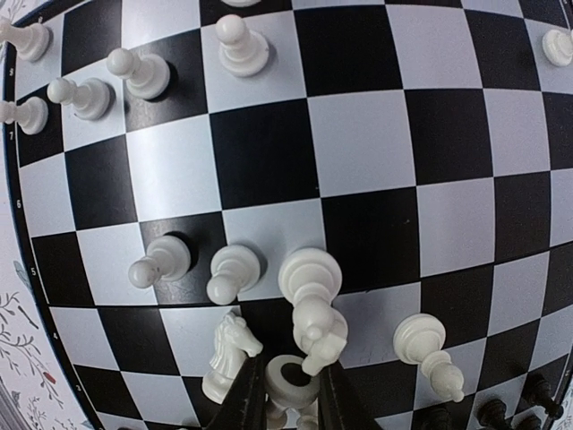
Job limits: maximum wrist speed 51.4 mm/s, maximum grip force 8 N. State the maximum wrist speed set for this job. 51.4 mm/s
What is the full left/right, up/down, forward/back move of the jaws toward the point @ (228, 354)? Use centimeters. 2.1 cm to the left / 0.4 cm up / 0.3 cm forward
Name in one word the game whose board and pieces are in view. Chess
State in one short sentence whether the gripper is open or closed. The gripper looks closed or nearly closed, with its dark fingers close together at the bottom edge.
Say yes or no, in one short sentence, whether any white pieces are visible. Yes, several white pieces are visible.
